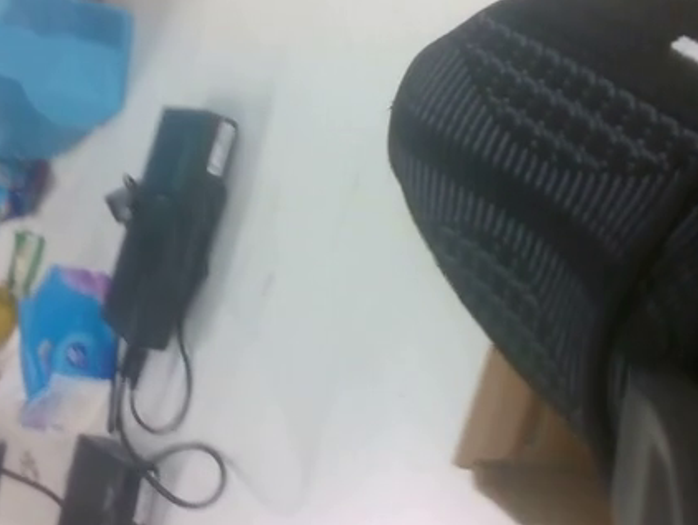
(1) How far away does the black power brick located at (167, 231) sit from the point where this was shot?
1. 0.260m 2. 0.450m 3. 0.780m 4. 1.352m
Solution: 3. 0.780m
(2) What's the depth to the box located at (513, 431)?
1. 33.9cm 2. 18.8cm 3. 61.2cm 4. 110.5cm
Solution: 1. 33.9cm
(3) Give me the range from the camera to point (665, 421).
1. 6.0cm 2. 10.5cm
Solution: 2. 10.5cm
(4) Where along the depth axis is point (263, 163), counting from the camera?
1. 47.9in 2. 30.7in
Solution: 2. 30.7in
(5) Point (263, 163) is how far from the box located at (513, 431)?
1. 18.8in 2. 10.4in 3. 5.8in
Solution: 1. 18.8in
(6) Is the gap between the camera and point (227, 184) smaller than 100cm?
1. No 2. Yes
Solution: 2. Yes
